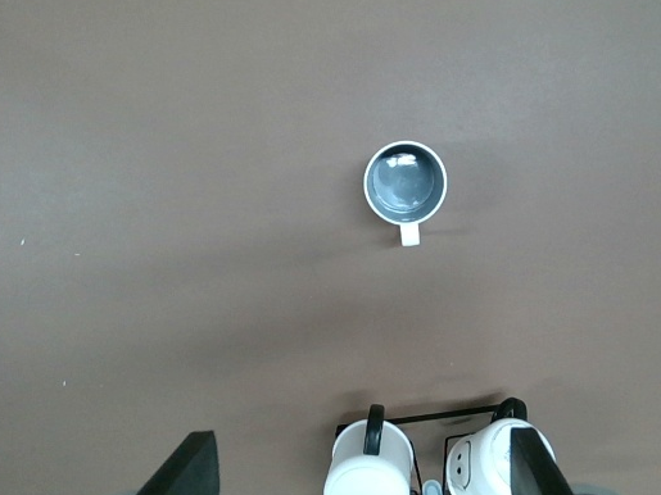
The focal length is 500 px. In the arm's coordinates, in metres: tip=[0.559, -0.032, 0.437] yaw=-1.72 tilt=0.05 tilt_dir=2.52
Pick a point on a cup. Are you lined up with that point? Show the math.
Cup: at (366, 491)
Spot straight below the gripper: (393, 247)
Offset right in the image ≈ -0.027 m
Offset up in the image ≈ -0.226 m
Image right, in the arm's axes = (cos(yaw), sin(yaw)) = (cos(-1.72), sin(-1.72)) = (-0.149, -0.989)
Image up, in the arm's axes = (-sin(yaw), cos(yaw)) = (0.989, -0.149)
Move = offset right × image right + offset up × image up = -0.027 × (-0.149, -0.989) + (-0.226) × (0.989, -0.149) = (-0.219, 0.060) m
New position = tip + move = (0.559, -0.032) + (-0.219, 0.060) = (0.340, 0.028) m
Distance to move = √((-0.219)² + 0.060²) = 0.227 m
Lined up (within 0.02 m)? 0.227 ≥ 0.02, so no
